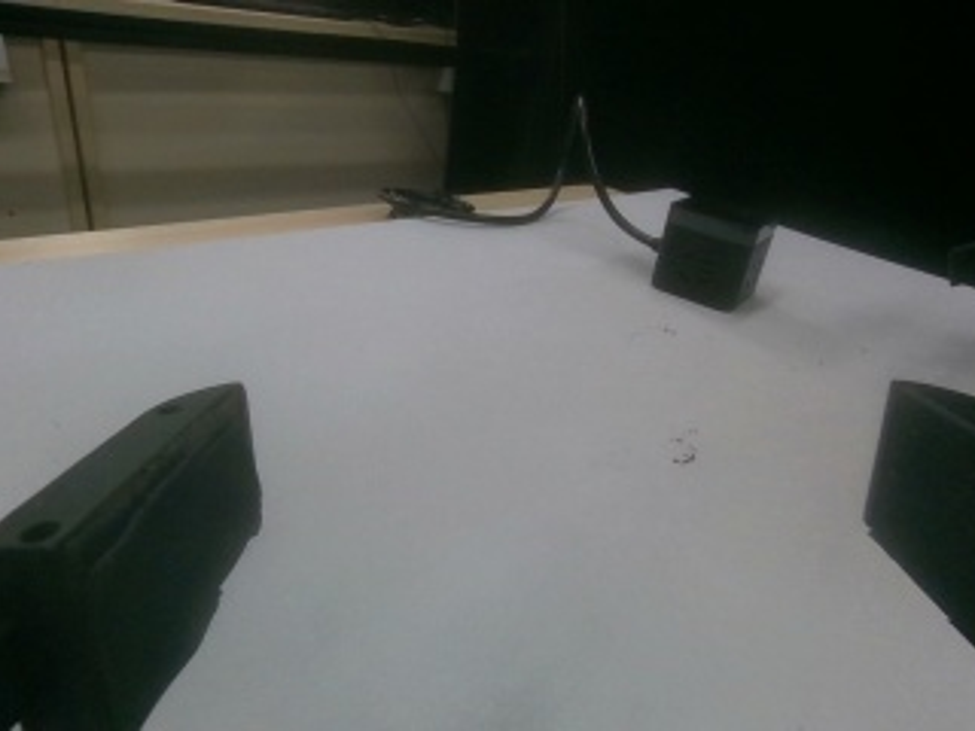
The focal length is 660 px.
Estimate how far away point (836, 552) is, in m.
0.236
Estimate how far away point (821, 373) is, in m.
0.369
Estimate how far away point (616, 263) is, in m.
0.486
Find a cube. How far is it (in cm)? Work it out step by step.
Location: (711, 251)
Endpoints: (658, 243), (758, 273)
Size in the image = √((758 - 658)² + (273 - 243)²) = 104 px
True size ≈ 6.5 cm
Depth = focal length × true size / size in the image = 660 × 6.5 / 104 = 41.2 cm
